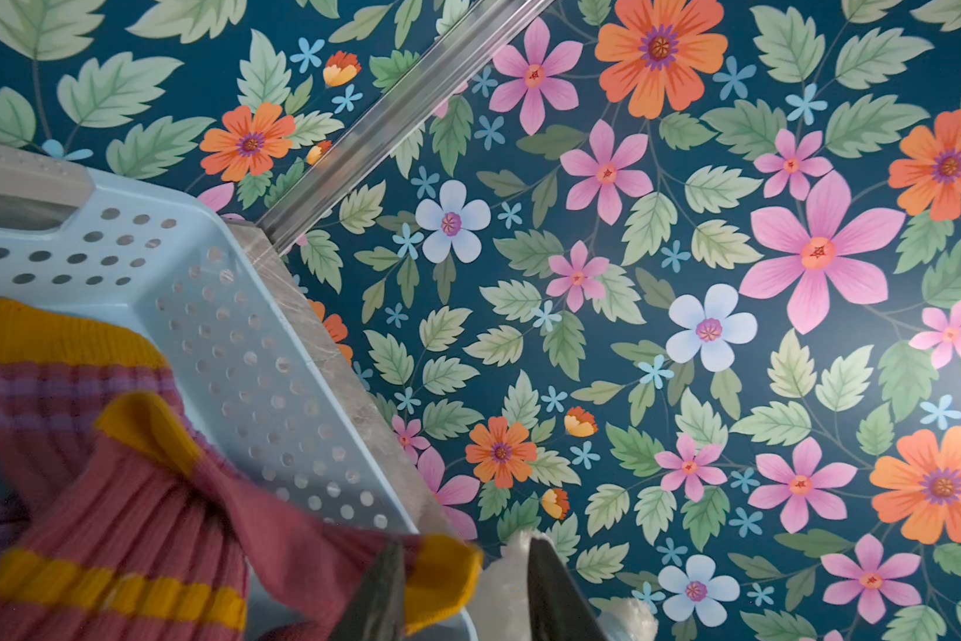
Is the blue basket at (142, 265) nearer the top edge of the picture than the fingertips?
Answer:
Yes.
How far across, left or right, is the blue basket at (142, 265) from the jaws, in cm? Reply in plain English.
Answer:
Laterally, the blue basket at (142, 265) lies away from the gripper tips by 19.3 centimetres to the left.
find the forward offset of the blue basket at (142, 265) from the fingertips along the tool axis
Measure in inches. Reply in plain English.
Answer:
The along-axis distance from the fingertips to the blue basket at (142, 265) works out to 6.3 inches.
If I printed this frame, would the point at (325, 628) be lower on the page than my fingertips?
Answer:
Yes.
